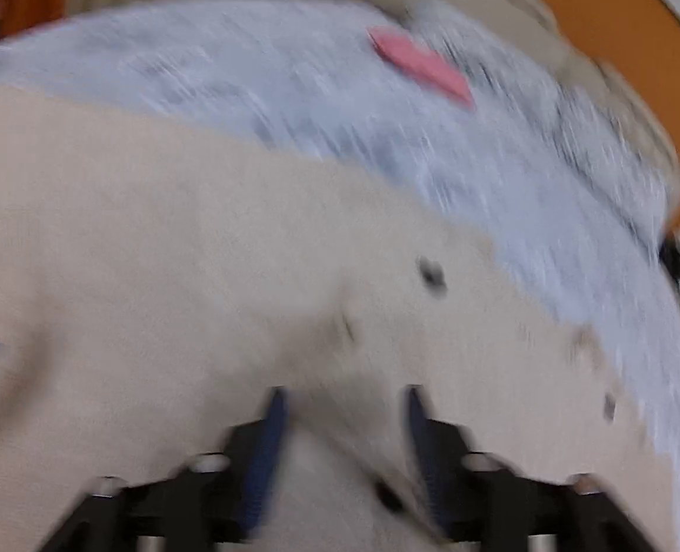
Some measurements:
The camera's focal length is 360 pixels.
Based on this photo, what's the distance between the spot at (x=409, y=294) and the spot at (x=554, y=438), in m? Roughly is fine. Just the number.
0.15
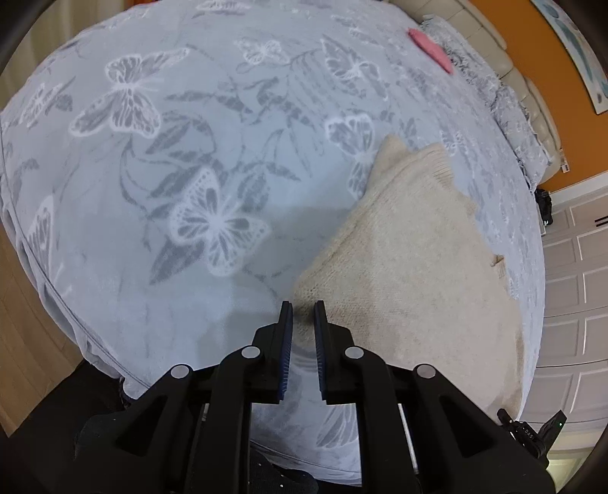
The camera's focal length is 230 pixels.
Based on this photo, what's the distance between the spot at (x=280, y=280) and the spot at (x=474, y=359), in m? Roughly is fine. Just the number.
0.31
